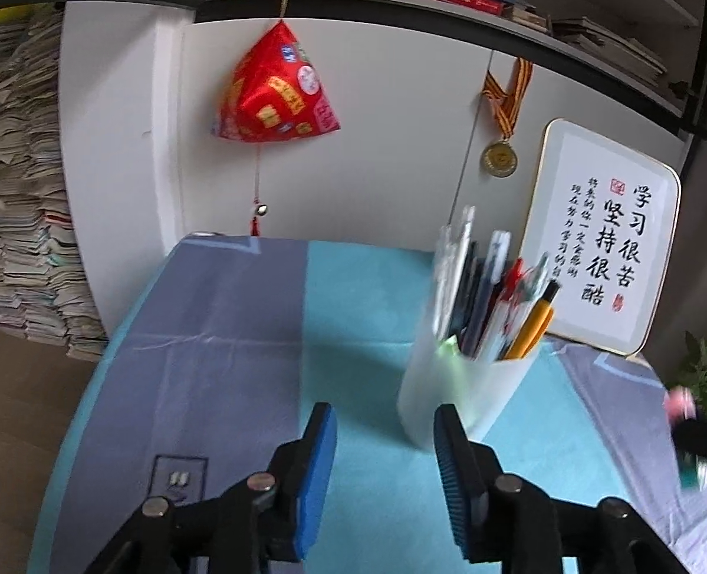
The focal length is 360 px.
Q1. quick q: the medal at [498, 157] under 10 inches from the cam? (Y/N)
A1. N.

Q2. For this image, determine the depth of the red hanging ornament at [273, 92]. I need it in inches.
A2. 16.1

Q3. Is it the framed calligraphy board at [605, 238] or point [697, 287] that's closer to the camera?
A3. framed calligraphy board at [605, 238]

Q4. Tell me the distance between the red hanging ornament at [273, 92] and the framed calligraphy board at [605, 238]. I need it in inches.
A4. 17.0

Q5. depth from camera for the frosted pen cup at [459, 385]
I need it in inches.
A5. 7.3

Q6. So how far away from us is point [280, 158] in this picture? I need it in inches.
A6. 23.3

Q7. How far back from the lens is point [427, 540]? I need it in inches.
A7. 6.7

